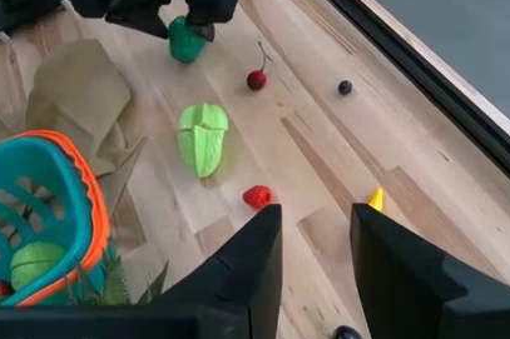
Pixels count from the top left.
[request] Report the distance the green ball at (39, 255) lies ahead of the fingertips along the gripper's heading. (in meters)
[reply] It's 0.215 meters.
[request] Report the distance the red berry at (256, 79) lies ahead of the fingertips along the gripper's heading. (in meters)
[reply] It's 0.364 meters.
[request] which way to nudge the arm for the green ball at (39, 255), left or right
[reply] Left, judging by the image.
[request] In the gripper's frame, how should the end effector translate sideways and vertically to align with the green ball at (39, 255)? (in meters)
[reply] Move the gripper 0.233 meters to the left and 0.163 meters down.
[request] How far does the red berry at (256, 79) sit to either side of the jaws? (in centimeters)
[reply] Looks like 4.0 centimeters to the left.
